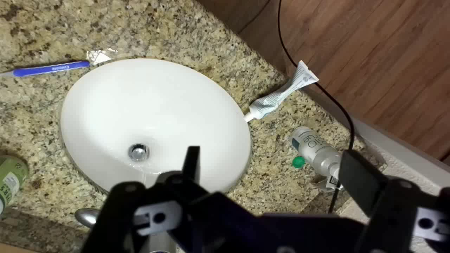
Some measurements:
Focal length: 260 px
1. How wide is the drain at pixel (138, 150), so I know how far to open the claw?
Something like 43mm.
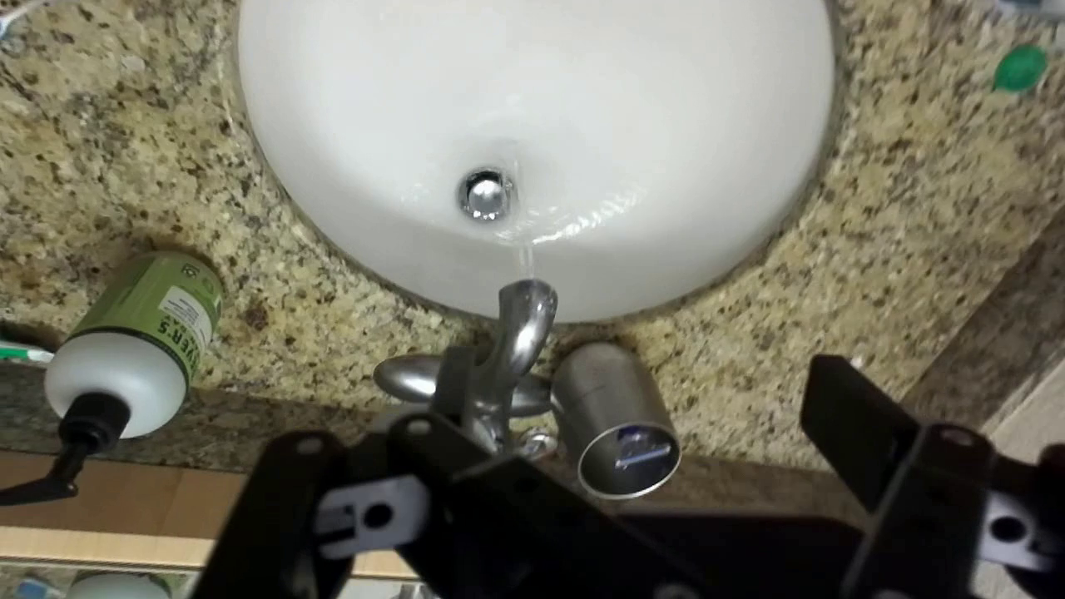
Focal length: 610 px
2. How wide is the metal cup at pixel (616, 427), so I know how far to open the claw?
Something like 81mm.
